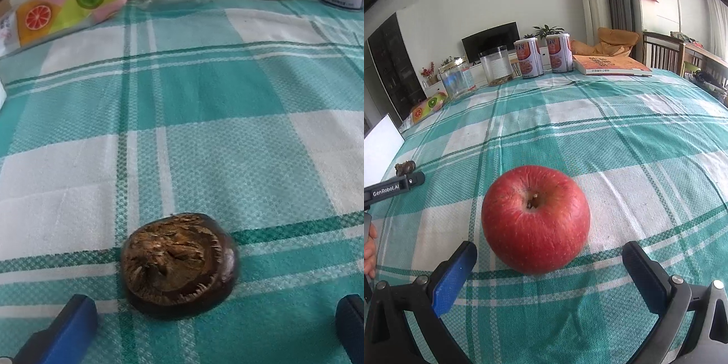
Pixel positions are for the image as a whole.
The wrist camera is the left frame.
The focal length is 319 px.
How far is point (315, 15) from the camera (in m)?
0.29
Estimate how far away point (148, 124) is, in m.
0.17
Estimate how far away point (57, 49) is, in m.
0.25
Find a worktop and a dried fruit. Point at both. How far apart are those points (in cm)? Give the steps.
Worktop: pixel (323, 158), depth ≈ 15.9 cm
Dried fruit: pixel (180, 265), depth ≈ 10.0 cm
Difference in the image plane ≈ 8.1 cm
Depth difference = 15.9 − 10.0 = 5.9 cm
Distance = √(difference in the image plane² + depth difference²) = √(8.1² + 5.9²) = 10.0 cm
